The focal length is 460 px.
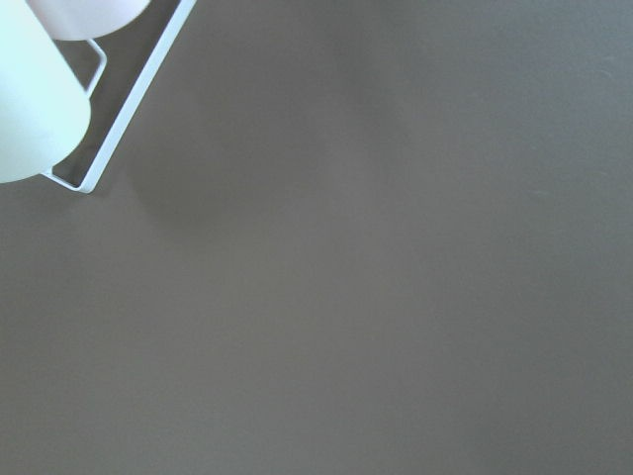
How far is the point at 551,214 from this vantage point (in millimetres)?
277

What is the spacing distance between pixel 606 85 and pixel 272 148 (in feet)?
0.679

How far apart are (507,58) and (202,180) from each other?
0.200 meters

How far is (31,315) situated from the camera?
0.277m

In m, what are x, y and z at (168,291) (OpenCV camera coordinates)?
(-0.089, 0.031, 0.277)

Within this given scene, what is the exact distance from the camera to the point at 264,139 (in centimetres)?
27.9

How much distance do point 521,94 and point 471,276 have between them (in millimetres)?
115

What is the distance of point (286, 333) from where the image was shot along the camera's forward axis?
0.907 feet

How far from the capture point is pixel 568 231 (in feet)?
0.909

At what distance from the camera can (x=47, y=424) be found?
0.276m

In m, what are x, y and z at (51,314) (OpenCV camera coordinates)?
(-0.160, 0.045, 0.277)

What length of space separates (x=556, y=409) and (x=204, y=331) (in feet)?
0.710

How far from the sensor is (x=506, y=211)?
0.278m

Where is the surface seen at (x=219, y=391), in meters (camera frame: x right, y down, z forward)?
(-0.059, 0.091, 0.276)

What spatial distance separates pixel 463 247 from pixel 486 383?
0.270 ft

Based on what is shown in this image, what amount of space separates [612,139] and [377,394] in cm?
21.0

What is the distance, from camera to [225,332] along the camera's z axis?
10.89 inches

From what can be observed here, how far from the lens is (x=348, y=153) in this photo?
278 millimetres
